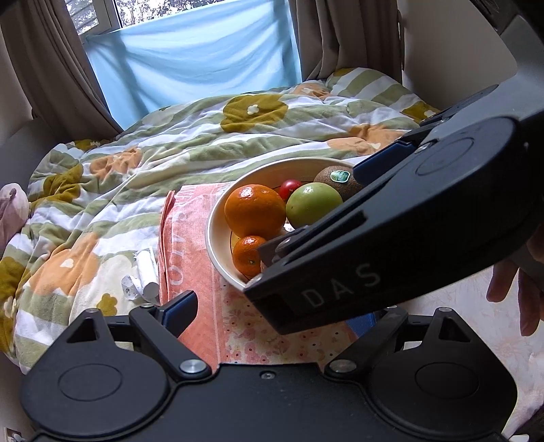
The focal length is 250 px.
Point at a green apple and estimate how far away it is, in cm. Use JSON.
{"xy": [312, 200], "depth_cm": 22.6}
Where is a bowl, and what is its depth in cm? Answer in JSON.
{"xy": [303, 169], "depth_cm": 31.0}
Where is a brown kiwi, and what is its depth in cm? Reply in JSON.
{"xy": [331, 175], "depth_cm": 26.3}
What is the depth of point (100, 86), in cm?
105.4
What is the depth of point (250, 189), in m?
0.24
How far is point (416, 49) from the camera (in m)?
0.91
